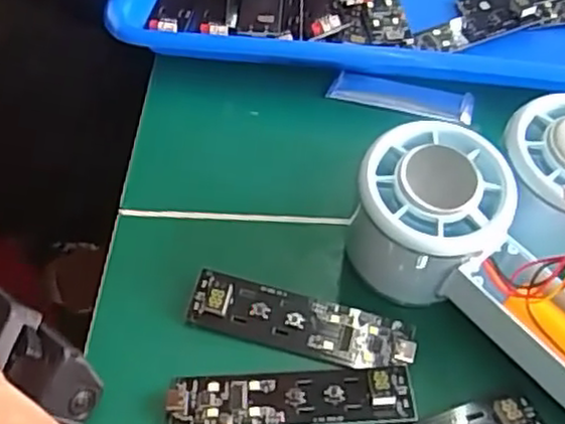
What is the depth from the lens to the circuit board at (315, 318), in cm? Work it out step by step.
Edge pixels: (191, 296), (416, 356)
Physical size parallel to the image plane: about 9.5 cm
Size in pixels = sqrt((416 - 191)^2 + (356 - 296)^2) = 233 px
Focal length: about 700 px
Depth = focal length * physical size / size in pixels = 700 * 9.5 / 233 = 28.5 cm
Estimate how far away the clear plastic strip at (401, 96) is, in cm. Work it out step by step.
Edge pixels: (329, 86), (473, 110)
Physical size parallel to the image plane: about 7.7 cm
Size in pixels = sqrt((473 - 329)^2 + (110 - 86)^2) = 146 px
Depth = focal length * physical size / size in pixels = 700 * 7.7 / 146 = 36.9 cm
